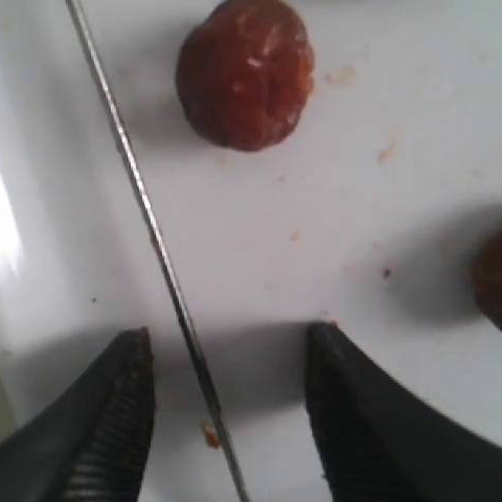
**In the image from the wrist camera, what shift lines the gripper up on the thin metal skewer located at (124, 149)?**
2.2 cm to the left, then 4.9 cm up

**how far ahead of the gripper tips is the thin metal skewer located at (124, 149) along its axis**
about 0.9 cm

